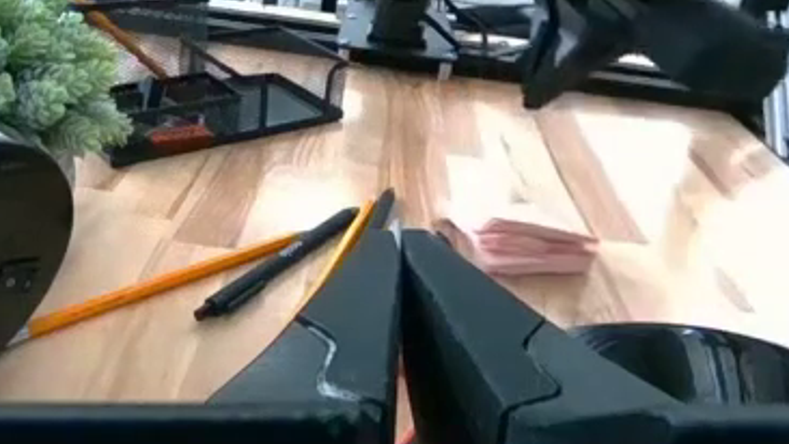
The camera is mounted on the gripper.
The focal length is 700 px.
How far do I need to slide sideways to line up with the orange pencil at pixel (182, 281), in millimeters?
Left by 97 millimeters
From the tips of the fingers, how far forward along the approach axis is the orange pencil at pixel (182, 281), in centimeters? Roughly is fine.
Approx. 22 centimeters
